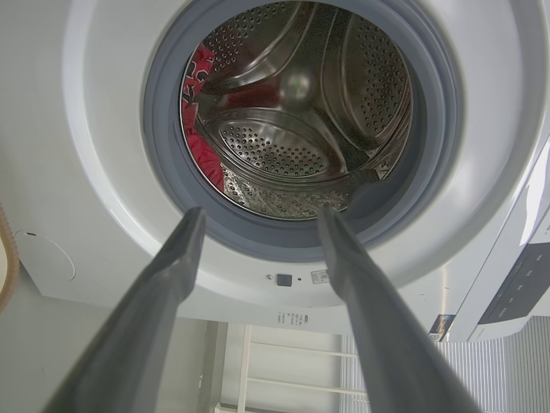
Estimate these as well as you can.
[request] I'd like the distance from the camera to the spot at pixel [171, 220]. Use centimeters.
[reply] 39.8 cm
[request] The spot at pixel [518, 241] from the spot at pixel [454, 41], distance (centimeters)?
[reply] 24.6 cm
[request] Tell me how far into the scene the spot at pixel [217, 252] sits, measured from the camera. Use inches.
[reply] 16.5 in
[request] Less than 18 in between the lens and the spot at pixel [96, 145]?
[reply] yep
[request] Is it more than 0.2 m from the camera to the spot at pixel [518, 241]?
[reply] yep
